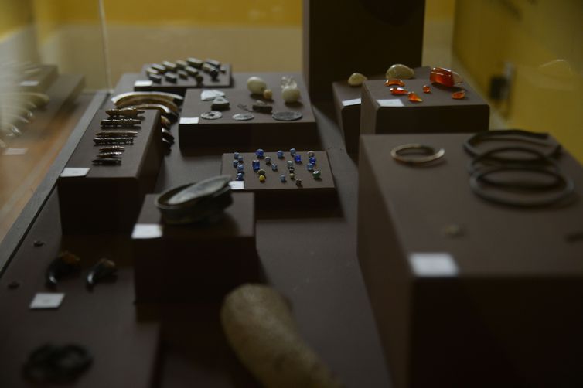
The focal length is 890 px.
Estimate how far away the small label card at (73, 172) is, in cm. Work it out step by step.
Edge pixels: (62, 172), (88, 172)
True span ≈ 2.8 cm
Span in the image = 88 - 62 = 26 px
Distance from the camera = focal length · true span / span in the image = 890 · 2.8 / 26 = 95.8 cm
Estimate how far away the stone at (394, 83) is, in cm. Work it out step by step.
Edge pixels: (384, 83), (405, 83)
True span ≈ 2.4 cm
Span in the image = 405 - 384 = 21 px
Distance from the camera = focal length · true span / span in the image = 890 · 2.4 / 21 = 101.7 cm
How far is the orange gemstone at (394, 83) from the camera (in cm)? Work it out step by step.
Edge pixels: (384, 83), (405, 83)
True span ≈ 2.4 cm
Span in the image = 405 - 384 = 21 px
Distance from the camera = focal length · true span / span in the image = 890 · 2.4 / 21 = 101.7 cm
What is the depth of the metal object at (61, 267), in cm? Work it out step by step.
Edge pixels: (45, 280), (80, 258)
True span ≈ 4.5 cm
Span in the image = √((80 - 45)² + (280 - 258)²) = 41 px
Distance from the camera = focal length · true span / span in the image = 890 · 4.5 / 41 = 97.7 cm
